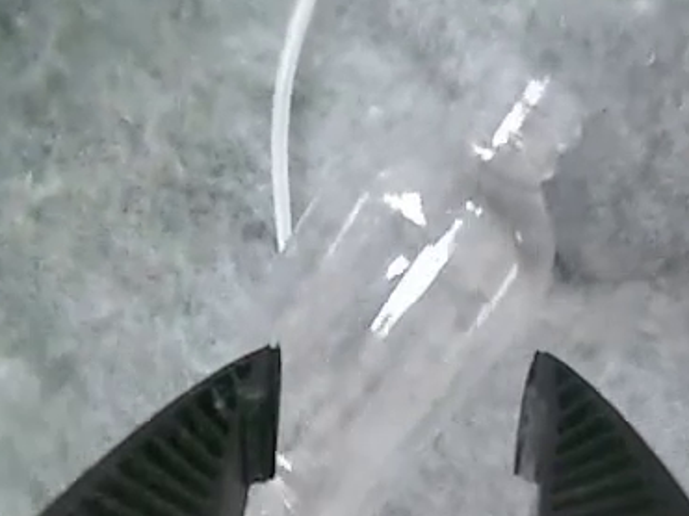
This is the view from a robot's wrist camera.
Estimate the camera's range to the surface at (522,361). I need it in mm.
175 millimetres
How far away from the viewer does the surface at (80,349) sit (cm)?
17.9 centimetres
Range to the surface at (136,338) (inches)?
7.0 inches
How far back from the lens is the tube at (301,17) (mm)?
153 millimetres
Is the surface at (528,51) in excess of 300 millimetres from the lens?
No
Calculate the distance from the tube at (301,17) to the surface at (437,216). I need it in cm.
4.6 centimetres
